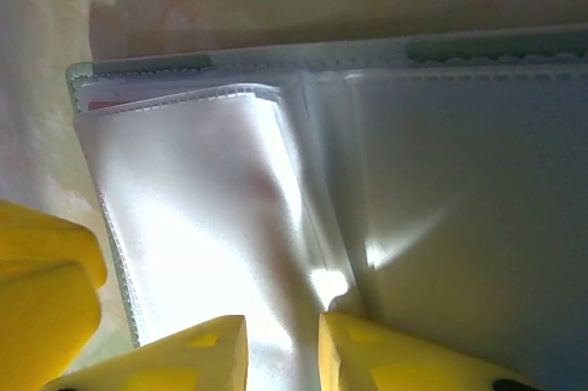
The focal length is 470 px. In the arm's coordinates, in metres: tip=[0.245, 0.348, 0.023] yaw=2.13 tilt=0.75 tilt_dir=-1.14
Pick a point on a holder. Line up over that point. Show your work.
Holder: at (249, 58)
Spot straight below the gripper: (297, 326)
Error right in the picture ~ -0.015 m
Error up in the picture ~ 0.052 m
Picture right, in the arm's axes = (cos(yaw), sin(yaw)) = (cos(2.13), sin(2.13)) = (-0.531, 0.848)
Picture up, in the arm's axes = (-sin(yaw), cos(yaw)) = (-0.848, -0.531)
Move = error right * picture right + error up * picture up = -0.015 * (-0.531, 0.848) + 0.052 * (-0.848, -0.531) = (-0.036, -0.040) m
Target = tip + move = (0.245, 0.348) + (-0.036, -0.040) = (0.209, 0.308) m
Distance to move = sqrt((-0.036)**2 + (-0.040)**2) = 0.054 m
Lined up before moving (within 0.02 m)? 0.054 >= 0.02, so no
